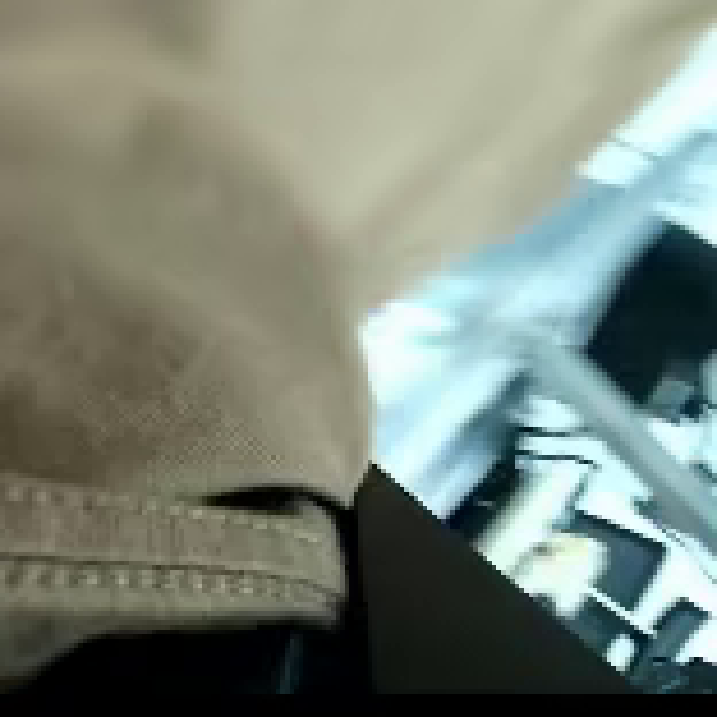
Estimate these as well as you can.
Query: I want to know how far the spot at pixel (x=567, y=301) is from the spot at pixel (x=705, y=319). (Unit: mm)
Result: 106 mm.
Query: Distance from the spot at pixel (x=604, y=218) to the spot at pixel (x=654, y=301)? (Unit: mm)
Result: 70 mm.
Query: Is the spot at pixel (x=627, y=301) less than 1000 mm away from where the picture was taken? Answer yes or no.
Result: Yes.
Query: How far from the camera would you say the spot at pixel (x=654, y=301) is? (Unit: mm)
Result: 705 mm.
